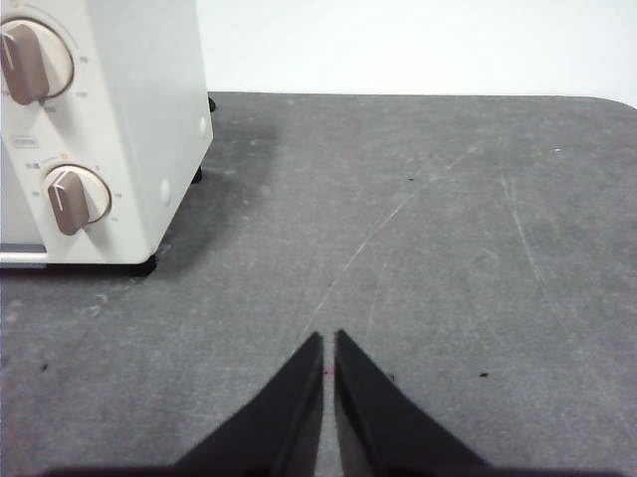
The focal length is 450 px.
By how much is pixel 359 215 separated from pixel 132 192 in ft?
0.647

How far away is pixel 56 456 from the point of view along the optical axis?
0.689 feet

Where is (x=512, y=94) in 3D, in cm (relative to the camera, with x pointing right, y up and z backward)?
(28.6, 22.0, -69.6)

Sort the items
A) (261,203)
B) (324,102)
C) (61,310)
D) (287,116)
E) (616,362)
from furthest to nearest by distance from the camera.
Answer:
(324,102), (287,116), (261,203), (61,310), (616,362)

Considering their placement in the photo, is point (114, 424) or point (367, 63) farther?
point (367, 63)

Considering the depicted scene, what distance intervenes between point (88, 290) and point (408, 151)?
1.167 feet

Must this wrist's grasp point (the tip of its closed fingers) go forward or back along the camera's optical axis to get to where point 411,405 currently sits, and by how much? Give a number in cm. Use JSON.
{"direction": "back", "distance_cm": 4.1}

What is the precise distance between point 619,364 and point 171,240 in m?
0.316

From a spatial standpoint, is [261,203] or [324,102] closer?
[261,203]

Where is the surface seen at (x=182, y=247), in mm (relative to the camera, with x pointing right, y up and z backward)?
(-112, -8, -349)

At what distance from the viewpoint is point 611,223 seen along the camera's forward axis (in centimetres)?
39.4

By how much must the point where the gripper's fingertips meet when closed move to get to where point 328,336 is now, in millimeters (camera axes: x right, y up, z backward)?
(1, -32, -153)

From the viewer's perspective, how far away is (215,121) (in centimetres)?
57.8

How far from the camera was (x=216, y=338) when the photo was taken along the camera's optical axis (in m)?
0.273

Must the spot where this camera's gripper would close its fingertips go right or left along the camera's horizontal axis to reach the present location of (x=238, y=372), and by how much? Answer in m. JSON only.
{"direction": "left", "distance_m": 0.050}

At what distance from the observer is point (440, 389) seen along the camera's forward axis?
0.246 m

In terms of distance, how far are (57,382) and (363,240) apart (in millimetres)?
225

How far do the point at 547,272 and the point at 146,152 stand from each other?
29.0 centimetres

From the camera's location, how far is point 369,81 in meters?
0.684

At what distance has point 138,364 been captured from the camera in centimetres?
25.6

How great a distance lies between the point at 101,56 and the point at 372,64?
51.4cm

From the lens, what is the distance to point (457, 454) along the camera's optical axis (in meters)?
0.068

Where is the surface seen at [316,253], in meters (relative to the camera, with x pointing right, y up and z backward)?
(-0.008, -0.013, -0.347)

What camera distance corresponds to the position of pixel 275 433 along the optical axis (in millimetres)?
73

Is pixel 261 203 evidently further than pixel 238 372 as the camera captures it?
Yes

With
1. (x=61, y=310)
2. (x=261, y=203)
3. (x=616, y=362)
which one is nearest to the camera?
(x=616, y=362)

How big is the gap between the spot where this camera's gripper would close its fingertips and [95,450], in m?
0.160
